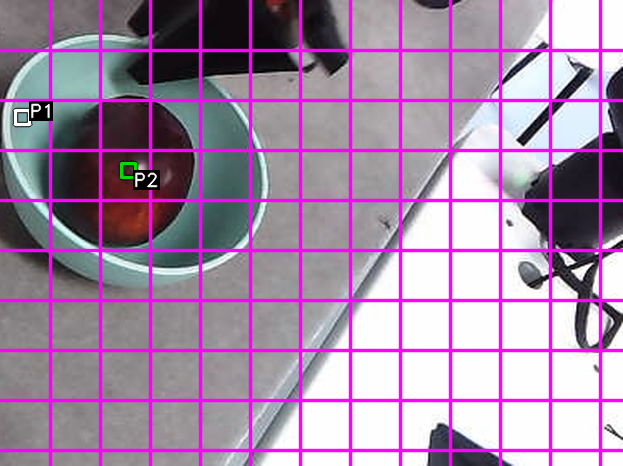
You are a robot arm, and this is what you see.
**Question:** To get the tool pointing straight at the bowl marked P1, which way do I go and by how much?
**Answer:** Left by 3.2 inches, up by 0.6 inches.

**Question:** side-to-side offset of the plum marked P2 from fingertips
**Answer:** Left by 1.3 inches.

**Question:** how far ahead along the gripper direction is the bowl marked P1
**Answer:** Roughly 9.1 inches.

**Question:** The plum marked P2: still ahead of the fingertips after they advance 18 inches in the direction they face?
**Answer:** No.

